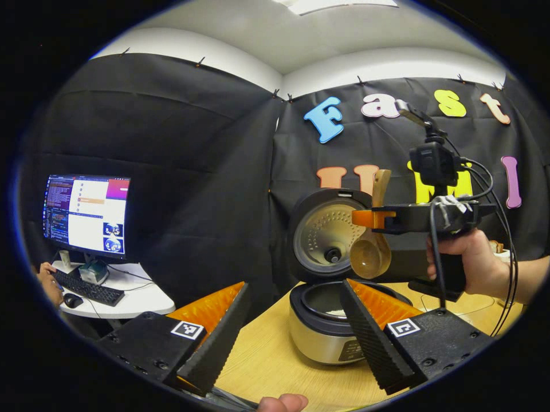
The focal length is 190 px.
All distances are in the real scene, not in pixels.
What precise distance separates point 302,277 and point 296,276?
0.015 metres

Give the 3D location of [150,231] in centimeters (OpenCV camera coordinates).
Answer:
(-56.2, 12.5, 67.1)

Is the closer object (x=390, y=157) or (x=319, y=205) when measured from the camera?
(x=319, y=205)

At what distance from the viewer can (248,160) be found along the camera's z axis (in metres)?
0.981

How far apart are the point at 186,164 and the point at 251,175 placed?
36.8cm

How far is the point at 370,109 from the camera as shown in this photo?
776mm

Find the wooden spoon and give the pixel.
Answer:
(371, 257)

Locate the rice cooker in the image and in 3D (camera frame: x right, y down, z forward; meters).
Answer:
(325,343), at (0.068, 0.246, 0.197)

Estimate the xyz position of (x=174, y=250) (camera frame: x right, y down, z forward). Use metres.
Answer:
(-0.476, 0.232, 0.733)

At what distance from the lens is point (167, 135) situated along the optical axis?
2.218ft

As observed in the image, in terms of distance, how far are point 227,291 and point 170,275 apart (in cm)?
79.2

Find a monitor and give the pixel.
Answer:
[86, 214]

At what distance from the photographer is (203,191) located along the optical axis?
2.743ft

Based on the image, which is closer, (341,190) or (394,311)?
(394,311)

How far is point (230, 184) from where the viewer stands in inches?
35.97

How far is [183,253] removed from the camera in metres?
0.755

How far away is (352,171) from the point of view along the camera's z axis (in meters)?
0.831

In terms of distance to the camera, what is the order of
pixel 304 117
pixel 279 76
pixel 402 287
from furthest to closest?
pixel 279 76
pixel 304 117
pixel 402 287

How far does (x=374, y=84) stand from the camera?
2.471ft

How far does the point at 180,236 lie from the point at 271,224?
0.497m
